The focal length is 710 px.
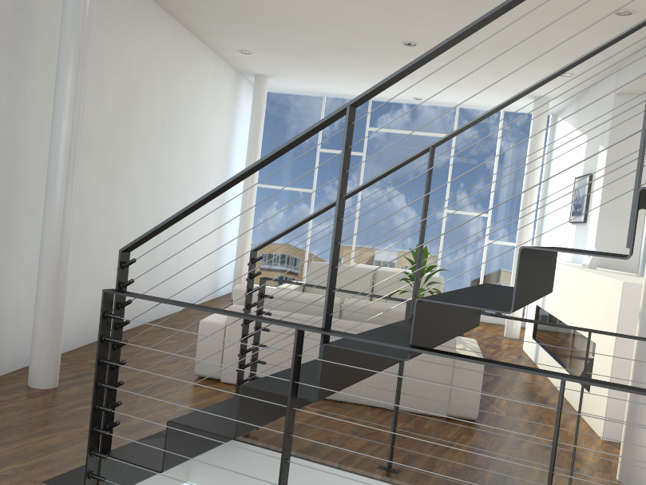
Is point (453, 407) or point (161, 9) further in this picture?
point (161, 9)

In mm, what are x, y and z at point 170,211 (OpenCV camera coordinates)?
(-1276, -260, 5869)

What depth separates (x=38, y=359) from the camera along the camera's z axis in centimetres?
346

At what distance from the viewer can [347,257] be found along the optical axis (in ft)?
27.6

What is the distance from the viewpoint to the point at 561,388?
167 centimetres

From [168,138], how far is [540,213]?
4.46 m

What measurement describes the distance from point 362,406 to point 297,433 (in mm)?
704

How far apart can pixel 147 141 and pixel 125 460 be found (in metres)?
3.36

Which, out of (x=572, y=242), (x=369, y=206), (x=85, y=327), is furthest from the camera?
(x=369, y=206)

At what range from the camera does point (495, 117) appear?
8171 mm

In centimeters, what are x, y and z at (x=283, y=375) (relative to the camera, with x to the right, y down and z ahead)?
(-12, 42, 224)

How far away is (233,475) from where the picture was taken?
3.14 m

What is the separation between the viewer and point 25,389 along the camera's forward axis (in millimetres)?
3428

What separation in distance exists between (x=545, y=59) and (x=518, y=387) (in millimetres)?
2548

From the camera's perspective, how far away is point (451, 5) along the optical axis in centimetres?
449

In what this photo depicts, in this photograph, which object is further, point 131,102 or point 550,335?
point 550,335

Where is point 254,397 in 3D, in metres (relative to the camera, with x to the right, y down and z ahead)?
(-0.21, 0.47, 2.16)

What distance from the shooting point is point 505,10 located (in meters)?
1.82

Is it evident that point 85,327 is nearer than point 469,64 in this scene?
Yes

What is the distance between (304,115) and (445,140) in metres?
5.85

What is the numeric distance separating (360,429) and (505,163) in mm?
5390

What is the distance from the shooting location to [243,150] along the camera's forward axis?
26.3ft

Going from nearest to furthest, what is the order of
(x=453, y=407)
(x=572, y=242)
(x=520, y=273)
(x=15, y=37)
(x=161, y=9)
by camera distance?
(x=520, y=273) → (x=15, y=37) → (x=453, y=407) → (x=161, y=9) → (x=572, y=242)
